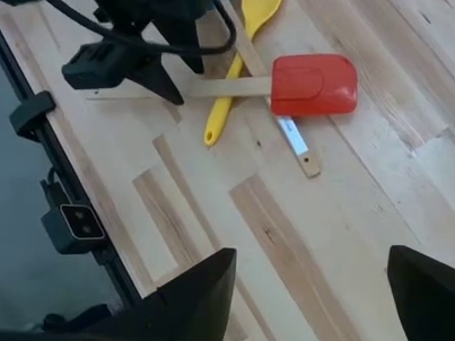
Query: Which direction, as seen by the camera, would carry the yellow spoon near [219, 105] toward the red spatula near [313, 82] rather than away from it: right or left?
A: left
B: right
Result: B
Query: To stack the yellow spoon near [219, 105] on top of the small pale utensil near [294, 145], which way across the picture must the yellow spoon near [219, 105] be moved, left or right?
A: right
B: left
Result: A
Query: Pulling a blind down over this picture from the top, which disappears first: the small pale utensil near [294, 145] or the red spatula near [313, 82]?
A: the small pale utensil
B: the red spatula
Result: B
